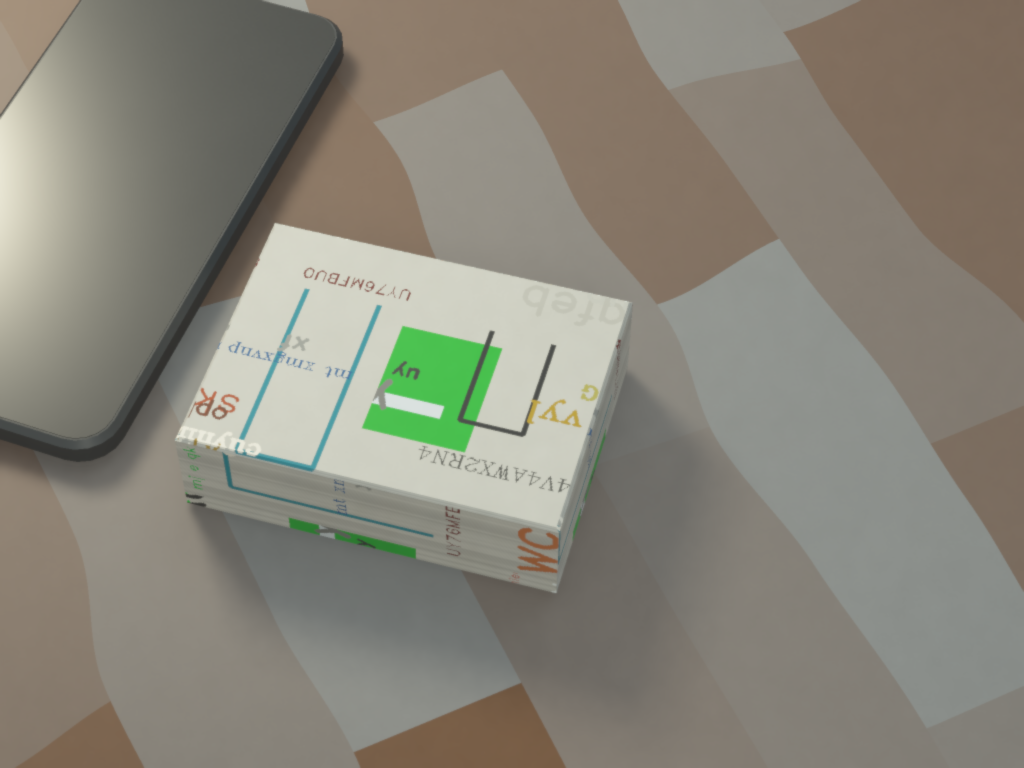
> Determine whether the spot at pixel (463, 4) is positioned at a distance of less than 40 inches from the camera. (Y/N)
Y
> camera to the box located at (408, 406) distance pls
Roughly 19.2 inches from the viewpoint.
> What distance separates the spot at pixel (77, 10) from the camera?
Roughly 23.2 inches from the viewpoint.
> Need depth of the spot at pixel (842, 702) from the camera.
Around 18.7 inches.
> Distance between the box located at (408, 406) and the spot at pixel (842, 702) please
4.5 inches or so.
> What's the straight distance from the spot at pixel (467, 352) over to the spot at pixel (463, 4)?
It comes to 5.7 inches.
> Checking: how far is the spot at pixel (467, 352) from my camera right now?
The camera is 19.6 inches from the spot at pixel (467, 352).
